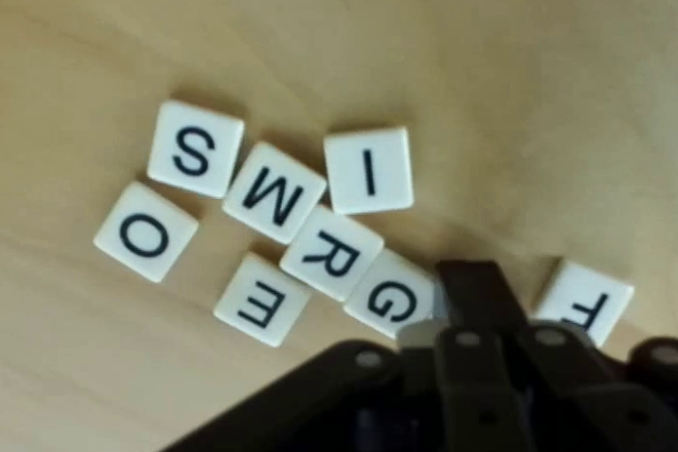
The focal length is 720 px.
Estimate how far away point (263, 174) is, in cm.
16.2
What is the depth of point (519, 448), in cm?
9.1
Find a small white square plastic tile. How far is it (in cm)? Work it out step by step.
Pixel: (336, 246)
Edge pixels: (312, 286), (351, 218)
Span in pixels = sqrt((351 - 312)^2 + (286 - 218)^2) = 78 px
True span ≈ 2.0 cm
Distance = focal length * true span / span in pixels = 720 * 2.0 / 78 = 18.5 cm
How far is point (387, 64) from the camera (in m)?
0.156
